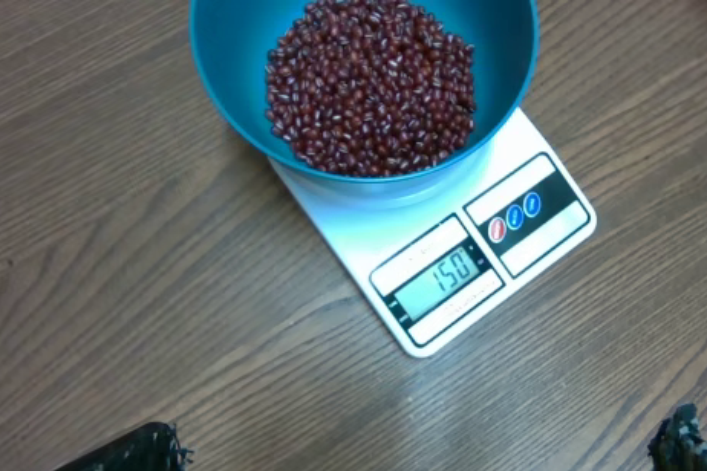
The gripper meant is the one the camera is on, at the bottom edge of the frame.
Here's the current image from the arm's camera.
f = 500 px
Query: I need to line up with the bowl at (230, 61). How far sideways? In centimetres, please.
Result: 9.9 centimeters left.
Query: What's the along-axis gap between the gripper tips and the bowl at (230, 61)? In centimetres, please.
Result: 20.7 centimeters.
Query: How far is the scale at (545, 230) from me, looking through this camera? In centimetres, please.
Result: 31.5 centimeters.
Query: What's the horizontal offset of the scale at (545, 230) from the tool tip in this view? In centimetres, please.
Result: 7.8 centimeters right.
